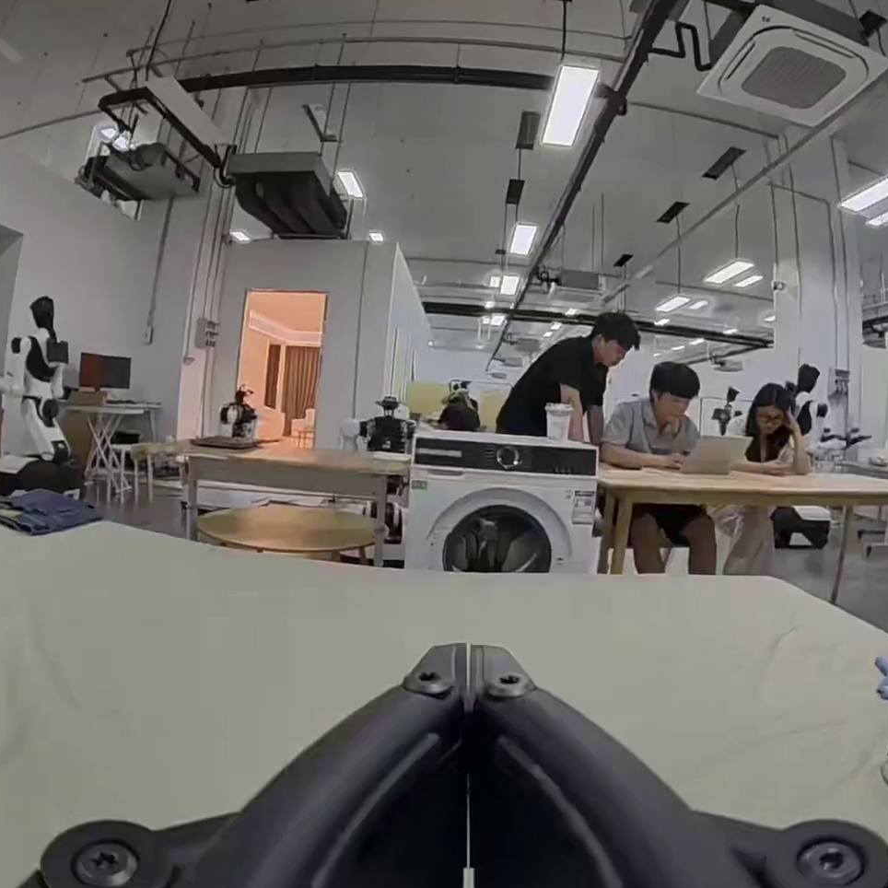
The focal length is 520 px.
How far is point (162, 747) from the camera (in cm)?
38.4
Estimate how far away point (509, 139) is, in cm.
753.3
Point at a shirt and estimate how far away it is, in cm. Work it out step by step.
Position in the image: (572, 363)
Edge pixels: (498, 417), (597, 363)
Apparent span = √((597 − 498)² + (417 − 363)²) = 113 px
Physical span ≈ 53.8 cm
Depth = focal length × physical span ÷ apparent span = 520 × 53.8 ÷ 113 = 247.6 cm
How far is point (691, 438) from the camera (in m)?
2.399
